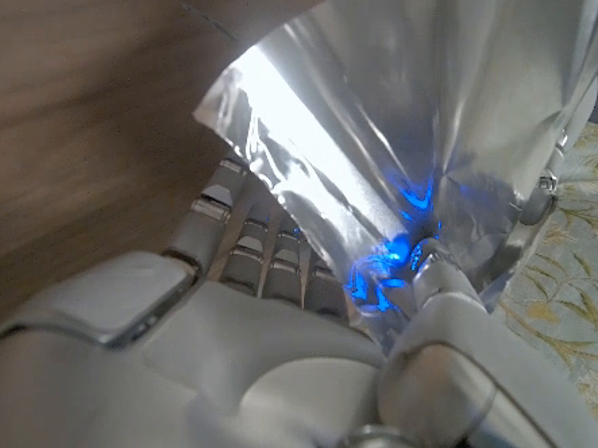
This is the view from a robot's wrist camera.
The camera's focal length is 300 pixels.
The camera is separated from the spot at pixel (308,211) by 10 centimeters.
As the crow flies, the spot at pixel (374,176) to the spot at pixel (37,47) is 12 centimeters.
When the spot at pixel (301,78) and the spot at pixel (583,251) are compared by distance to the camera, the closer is the spot at pixel (301,78).
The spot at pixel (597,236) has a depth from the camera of 60 centimeters.
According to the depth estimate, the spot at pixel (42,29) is 10 centimeters from the camera.
